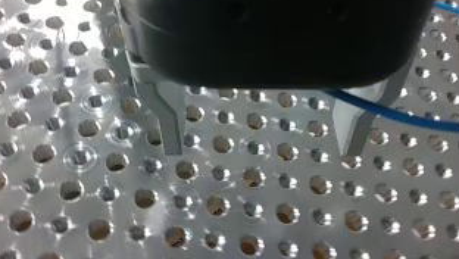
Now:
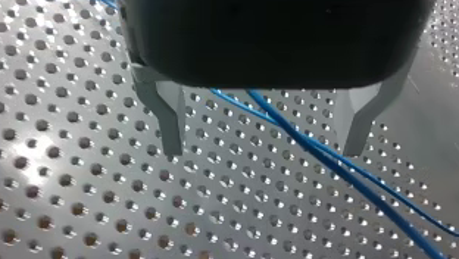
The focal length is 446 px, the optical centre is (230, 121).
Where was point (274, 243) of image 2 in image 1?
out of view
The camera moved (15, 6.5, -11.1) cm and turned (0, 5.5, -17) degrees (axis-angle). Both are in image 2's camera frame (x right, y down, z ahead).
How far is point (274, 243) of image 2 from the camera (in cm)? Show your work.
Same point in image 1: out of view, so can't triangulate
Depth by eye ≈ 31.4 cm
